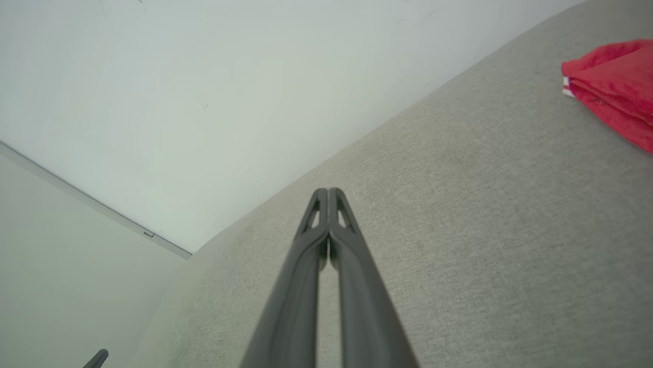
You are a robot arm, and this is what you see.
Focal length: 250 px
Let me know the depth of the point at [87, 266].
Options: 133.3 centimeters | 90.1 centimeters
90.1 centimeters
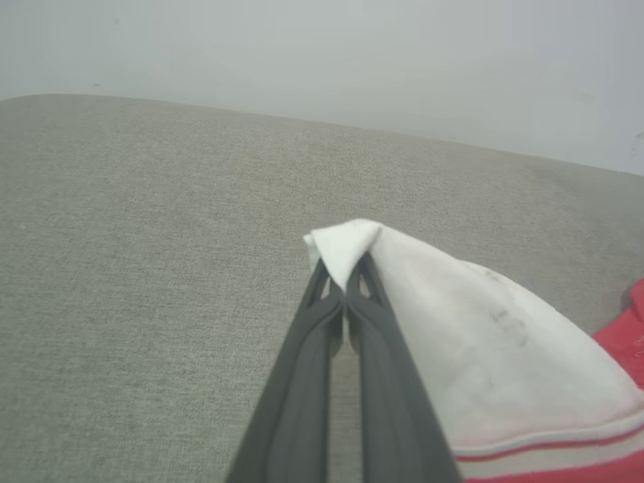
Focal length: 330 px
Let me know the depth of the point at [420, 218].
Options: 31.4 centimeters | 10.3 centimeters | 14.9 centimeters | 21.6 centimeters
31.4 centimeters
